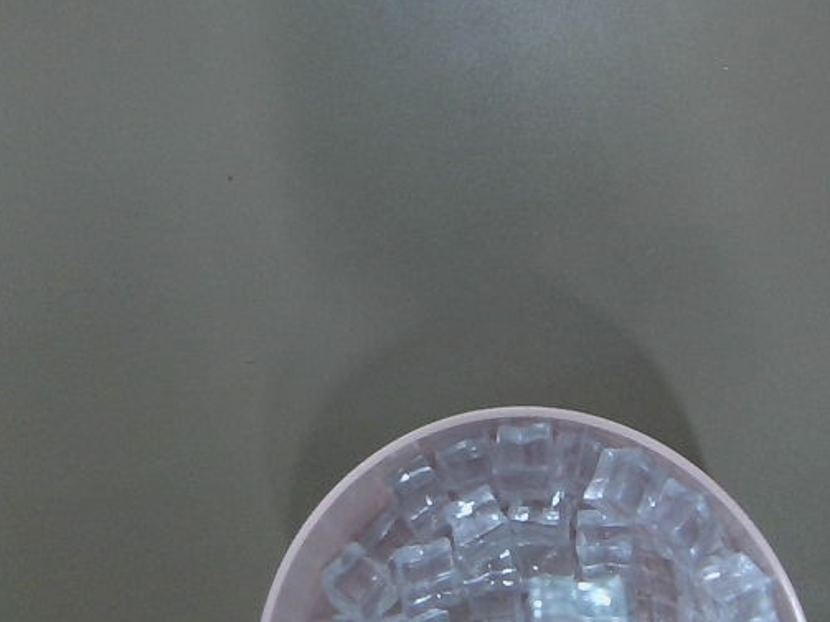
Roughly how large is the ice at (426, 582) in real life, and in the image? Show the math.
Real size ≈ 2.7 cm
Endpoints: (418, 545), (432, 606)
Size in the image = √((432 - 418)² + (606 - 545)²) = 63 px
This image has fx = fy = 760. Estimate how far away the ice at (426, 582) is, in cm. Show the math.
Depth = focal length × real size / size in the image = 760 × 2.7 / 63 = 32.6 cm
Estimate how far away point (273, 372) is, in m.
0.388
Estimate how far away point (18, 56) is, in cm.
42.1
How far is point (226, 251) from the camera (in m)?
0.397
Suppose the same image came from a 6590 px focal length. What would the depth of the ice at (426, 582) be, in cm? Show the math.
Depth = focal length × real size / size in the image = 6590 × 2.7 / 63 = 282.4 cm
